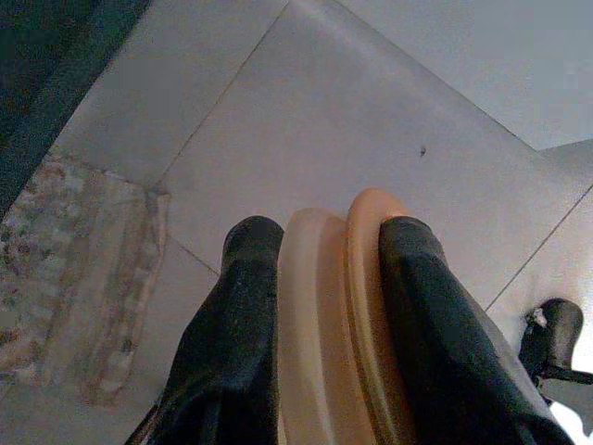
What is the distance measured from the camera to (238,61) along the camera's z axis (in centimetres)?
62.8

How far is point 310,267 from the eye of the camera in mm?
83

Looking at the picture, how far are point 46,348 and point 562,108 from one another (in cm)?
86.7

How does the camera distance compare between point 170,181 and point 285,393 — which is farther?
point 170,181

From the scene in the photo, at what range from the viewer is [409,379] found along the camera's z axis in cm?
6.3

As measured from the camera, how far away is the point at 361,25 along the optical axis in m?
0.607

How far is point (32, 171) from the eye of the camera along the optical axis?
2.005 ft

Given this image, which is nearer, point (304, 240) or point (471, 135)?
point (304, 240)

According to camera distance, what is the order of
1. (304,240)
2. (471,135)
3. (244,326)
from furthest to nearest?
1. (471,135)
2. (304,240)
3. (244,326)

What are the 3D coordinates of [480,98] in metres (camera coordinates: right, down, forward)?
(0.284, -0.192, 0.581)

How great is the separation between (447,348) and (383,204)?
55mm

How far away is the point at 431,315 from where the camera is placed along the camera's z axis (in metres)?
0.061

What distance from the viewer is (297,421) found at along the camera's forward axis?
0.217ft

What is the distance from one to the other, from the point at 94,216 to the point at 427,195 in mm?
550

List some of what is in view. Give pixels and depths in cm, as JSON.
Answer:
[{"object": "pale tiled floor", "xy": [307, 120], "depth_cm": 62.3}, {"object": "patterned mat", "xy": [80, 268], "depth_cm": 62.4}]

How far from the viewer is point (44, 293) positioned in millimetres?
625

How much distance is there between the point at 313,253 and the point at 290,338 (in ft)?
0.070

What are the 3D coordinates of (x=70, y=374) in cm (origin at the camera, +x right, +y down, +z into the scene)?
(-38.6, 26.0, 63.5)
